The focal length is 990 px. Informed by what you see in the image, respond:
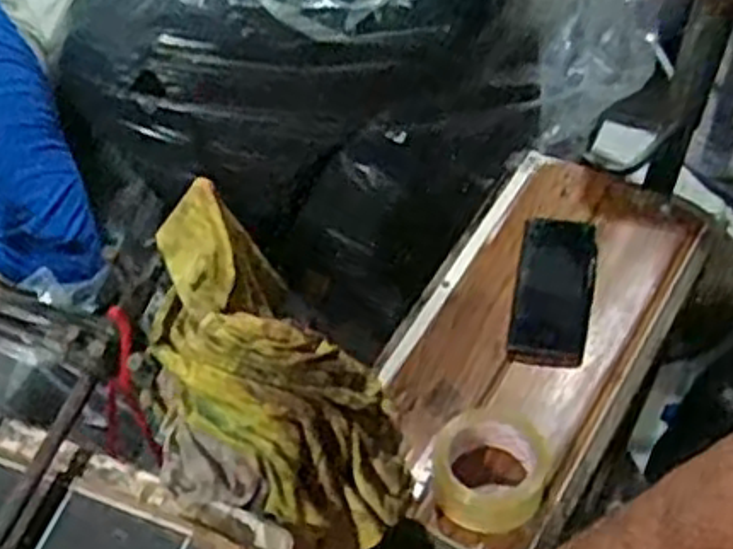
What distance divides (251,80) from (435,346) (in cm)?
40.6

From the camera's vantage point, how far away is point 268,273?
100.6 cm

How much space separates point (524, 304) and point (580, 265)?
3.21 inches

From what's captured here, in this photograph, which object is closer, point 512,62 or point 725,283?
point 512,62

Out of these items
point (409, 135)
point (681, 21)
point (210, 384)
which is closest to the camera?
point (210, 384)

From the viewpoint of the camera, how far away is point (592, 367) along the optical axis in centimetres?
101.4

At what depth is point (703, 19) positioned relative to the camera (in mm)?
1397

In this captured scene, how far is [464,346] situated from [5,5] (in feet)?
2.47

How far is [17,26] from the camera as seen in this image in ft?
4.12

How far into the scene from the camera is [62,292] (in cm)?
119.7

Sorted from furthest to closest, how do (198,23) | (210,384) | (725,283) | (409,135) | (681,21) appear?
(725,283) > (681,21) > (409,135) > (198,23) > (210,384)

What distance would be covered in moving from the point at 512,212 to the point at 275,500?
48.9cm

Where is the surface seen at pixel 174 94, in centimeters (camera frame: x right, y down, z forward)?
(-23.4, -21.9, 120.6)

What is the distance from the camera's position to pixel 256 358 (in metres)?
0.71

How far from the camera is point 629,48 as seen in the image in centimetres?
143.1

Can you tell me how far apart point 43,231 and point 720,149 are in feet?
3.84

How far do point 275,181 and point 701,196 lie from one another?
0.90m

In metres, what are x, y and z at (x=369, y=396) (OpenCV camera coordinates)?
(0.002, 0.097, 0.785)

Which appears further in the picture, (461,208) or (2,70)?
(461,208)

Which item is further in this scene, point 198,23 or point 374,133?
point 374,133

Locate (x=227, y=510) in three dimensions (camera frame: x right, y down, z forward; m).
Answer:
(-0.104, 0.178, 0.736)

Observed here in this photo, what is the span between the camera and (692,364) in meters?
1.62

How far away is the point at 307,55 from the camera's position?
3.761 ft
